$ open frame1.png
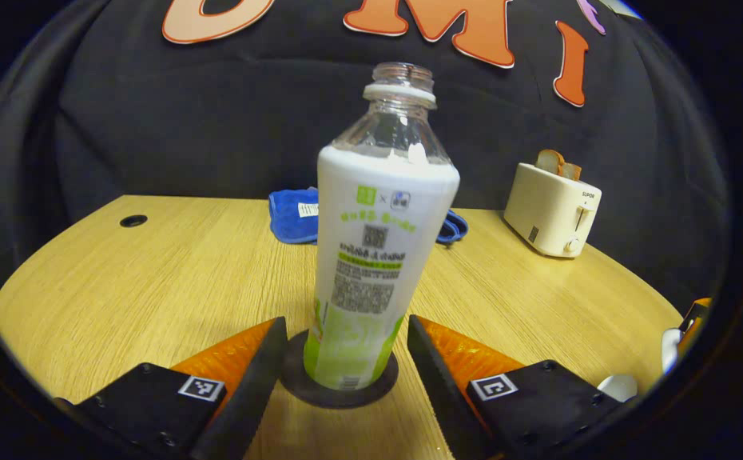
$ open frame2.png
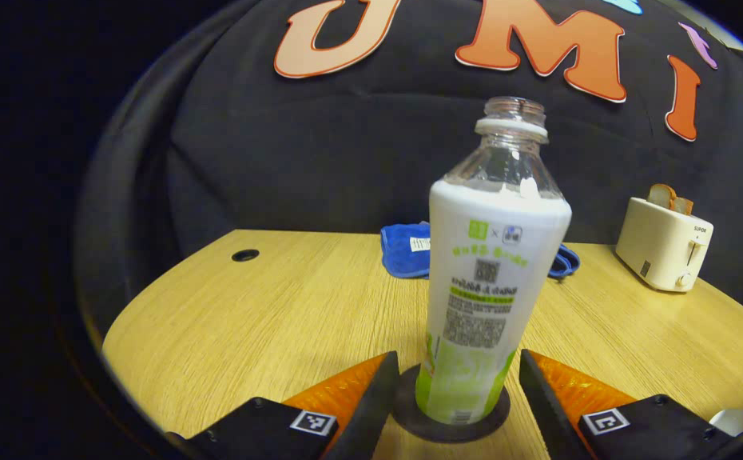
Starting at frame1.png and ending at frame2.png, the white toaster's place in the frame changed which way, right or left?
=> right
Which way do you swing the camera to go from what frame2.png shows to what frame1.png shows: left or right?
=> right
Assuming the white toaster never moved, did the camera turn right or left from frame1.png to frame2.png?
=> left
